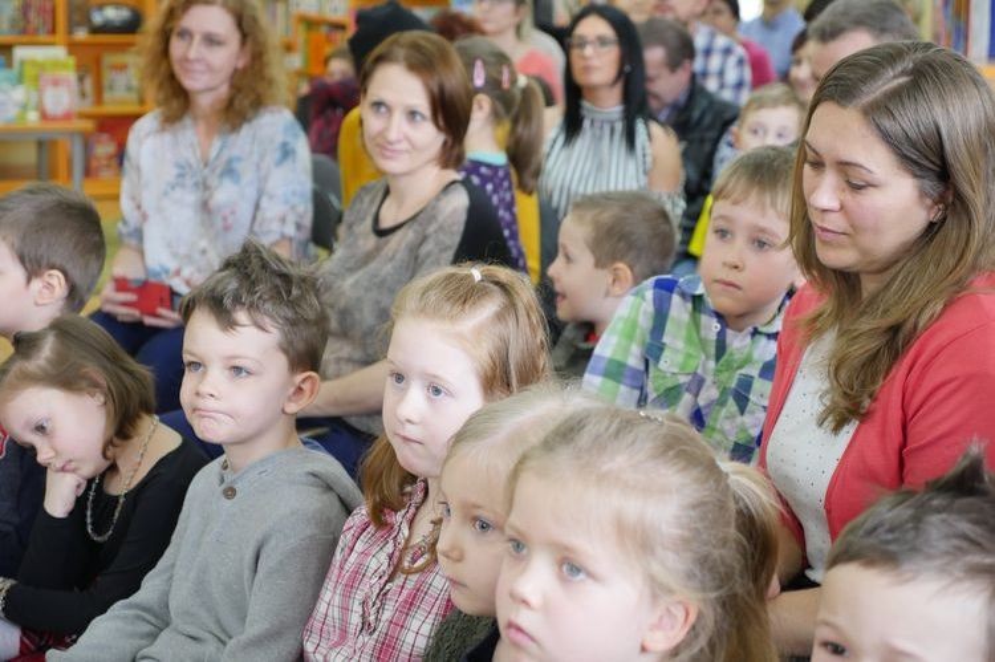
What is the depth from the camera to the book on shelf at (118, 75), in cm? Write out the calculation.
Opposite edges: (121, 52), (121, 105)
Real size parallel to the image plane ~ 34.2 cm
Apparent size = 105 - 52 = 53 px
Focal length ~ 1370 px
Depth = focal length * real size / apparent size = 1370 * 34.2 / 53 = 884.0 cm
